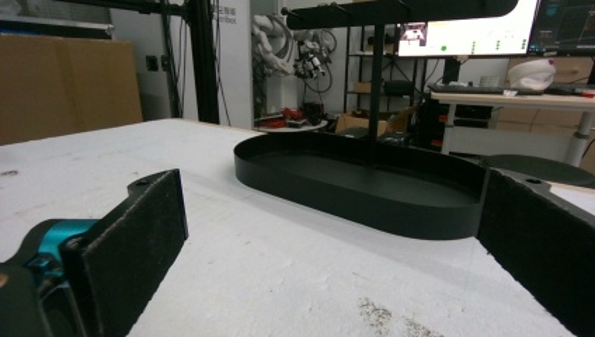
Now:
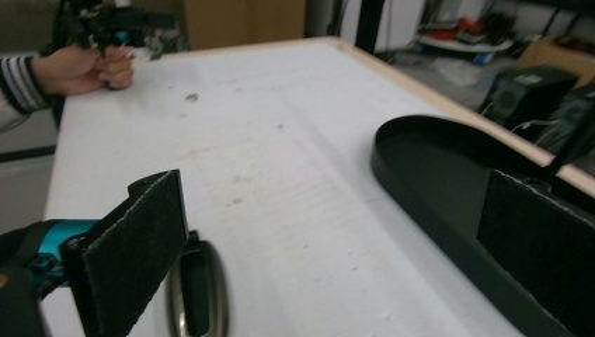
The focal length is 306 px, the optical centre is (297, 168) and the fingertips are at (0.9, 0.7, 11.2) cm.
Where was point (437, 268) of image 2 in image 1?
[320, 221]
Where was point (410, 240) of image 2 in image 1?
[291, 211]
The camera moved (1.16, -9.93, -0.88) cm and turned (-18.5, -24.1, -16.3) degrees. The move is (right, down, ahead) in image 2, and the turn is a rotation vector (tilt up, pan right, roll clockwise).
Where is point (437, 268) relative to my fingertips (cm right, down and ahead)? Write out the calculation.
Same point in image 1: (320, 221)
Lens distortion: small
Without the rotation = (320, 221) rotated by (18.5, 24.1, 16.3) degrees = (457, 147)
Disparity in y = 147 - 268 = -121 px
Pixels from centre = 147 - 168 = -21 px
Depth = (focal length * move down - pixels from centre * move ahead) / disparity = (306 * (-9.93) - (-21) * (-0.88)) / (-121) = (-3038.58 - 18.48) / (-121) = -3057.06 / (-121) = 25.3 cm
Right of the camera ≈ 11.7 cm
Down from the camera ≈ 8.4 cm
From the fingertips = (right, down, depth) - fingertips = (11.7, 8.4, 25.3) - (0.9, 0.7, 11.2) = (10.8, 7.7, 14.1) cm
Between the fingers? no
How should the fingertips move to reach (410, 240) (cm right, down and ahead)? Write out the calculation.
Same point in image 1: (291, 211)
Lens distortion: small
Without the rotation = (291, 211) rotated by (18.5, 24.1, 16.3) degrees = (428, 127)
Disparity in y = 127 - 240 = -113 px
Pixels from centre = 127 - 168 = -41 px
Depth = (focal length * move down - pixels from centre * move ahead) / disparity = (306 * (-9.93) - (-41) * (-0.88)) / (-113) = (-3038.58 - 36.08) / (-113) = -3074.66 / (-113) = 27.2 cm
Right of the camera = (x - centre x) * depth / focal length = (410 - 297) * 27.2 / 306 = 10.0 cm
Down from the camera = (y - centre y) * depth / focal length = (240 - 168) * 27.2 / 306 = 6.4 cm
From the fingertips = (right, down, depth) - fingertips = (10.0, 6.4, 27.2) - (0.9, 0.7, 11.2) = (9.1, 5.7, 16.0) cm
Between the fingers? no
